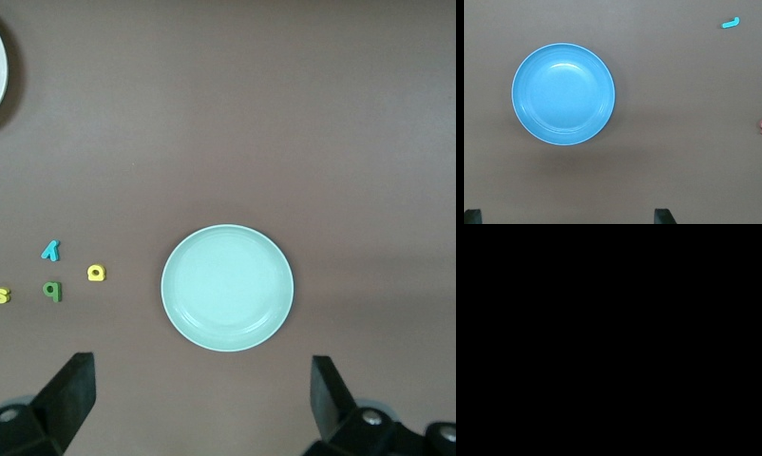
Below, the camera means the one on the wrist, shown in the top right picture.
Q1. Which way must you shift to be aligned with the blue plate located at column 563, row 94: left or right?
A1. left

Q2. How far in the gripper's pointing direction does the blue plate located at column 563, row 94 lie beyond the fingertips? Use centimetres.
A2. The blue plate located at column 563, row 94: 41.7 centimetres.

